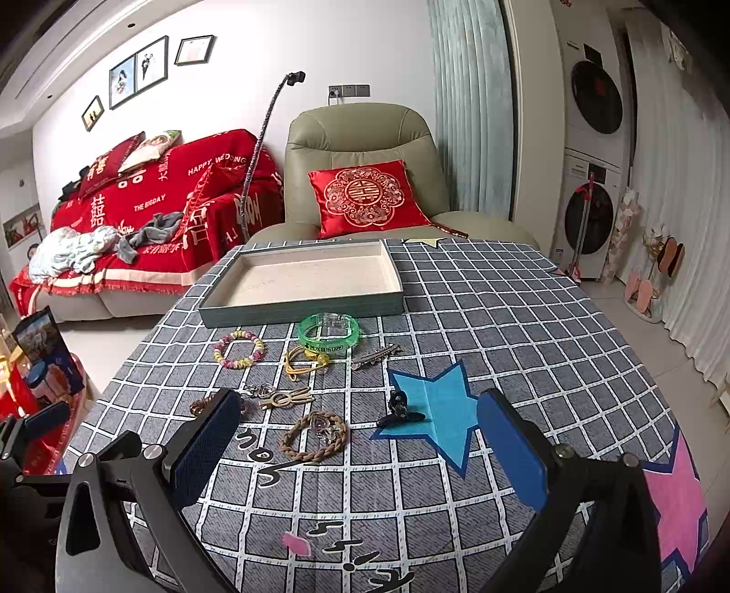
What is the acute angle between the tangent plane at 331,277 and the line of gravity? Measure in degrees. approx. 89 degrees
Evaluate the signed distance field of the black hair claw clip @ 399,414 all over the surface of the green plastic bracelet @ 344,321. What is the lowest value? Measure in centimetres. approx. 8.9 cm
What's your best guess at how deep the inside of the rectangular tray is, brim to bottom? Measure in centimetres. approx. 3.0 cm
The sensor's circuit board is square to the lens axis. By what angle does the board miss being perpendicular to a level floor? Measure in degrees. approx. 31 degrees
